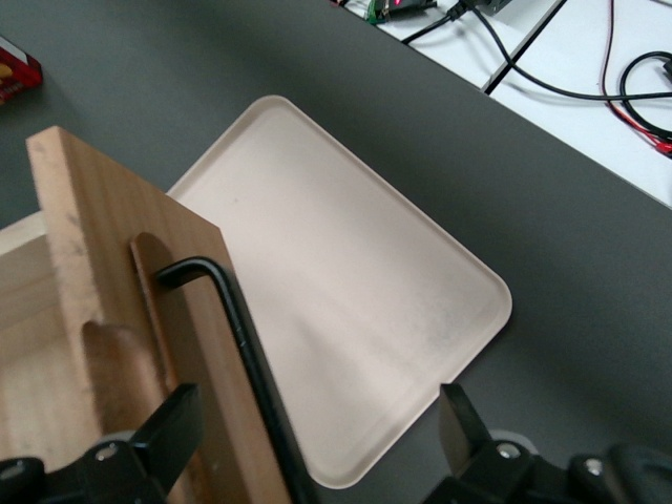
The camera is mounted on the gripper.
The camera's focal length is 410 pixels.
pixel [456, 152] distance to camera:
17 inches.
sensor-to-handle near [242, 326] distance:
7 inches.
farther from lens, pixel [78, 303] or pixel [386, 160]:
Pixel [386, 160].
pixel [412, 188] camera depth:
17 inches.
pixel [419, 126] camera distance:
18 inches.
